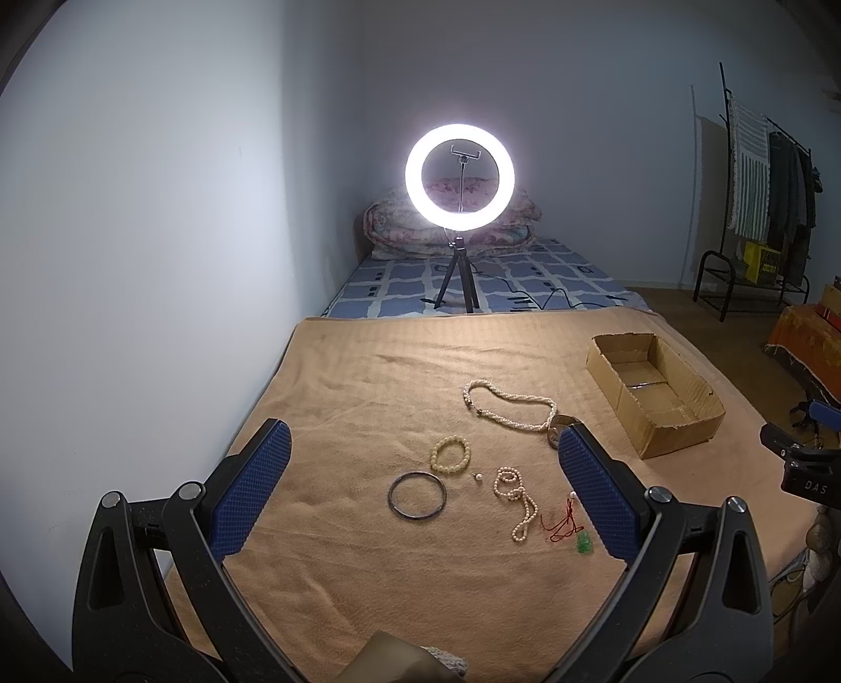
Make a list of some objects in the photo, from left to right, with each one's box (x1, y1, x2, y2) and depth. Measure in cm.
1. pearl necklace: [493, 467, 538, 542], 37.9 cm
2. cardboard box: [587, 333, 725, 459], 43.5 cm

